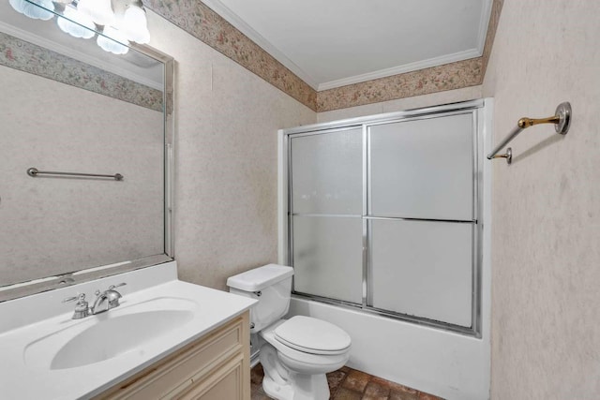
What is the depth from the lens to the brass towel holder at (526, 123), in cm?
57.0
